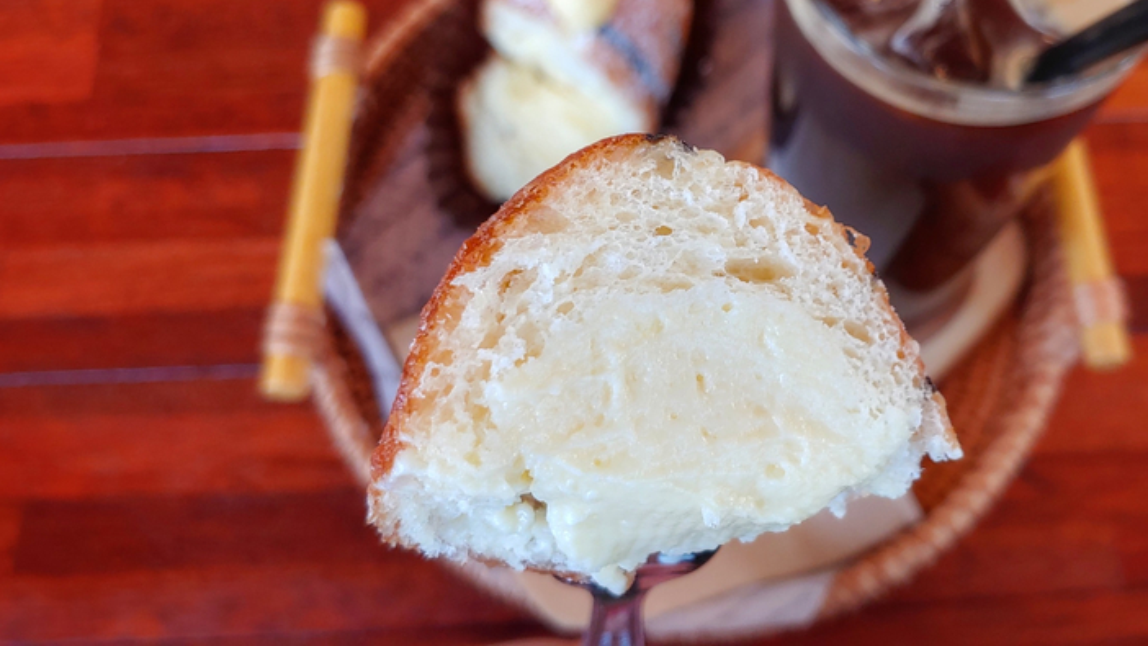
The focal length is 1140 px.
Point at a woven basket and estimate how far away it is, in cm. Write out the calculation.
Location: (975, 385)
Edge pixels: (354, 169), (1027, 450)
Span in the image = sqrt((1027 - 354)^2 + (450 - 169)^2) = 729 px
Real span ≈ 22.4 cm
Distance from the camera = focal length * real span / span in the image = 1140 * 22.4 / 729 = 35.0 cm
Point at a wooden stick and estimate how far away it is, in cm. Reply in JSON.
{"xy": [314, 201], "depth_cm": 31.6}
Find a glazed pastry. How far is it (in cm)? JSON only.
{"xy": [574, 48], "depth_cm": 34.6}
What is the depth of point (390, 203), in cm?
35.4
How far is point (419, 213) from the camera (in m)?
0.354
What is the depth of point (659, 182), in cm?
20.8
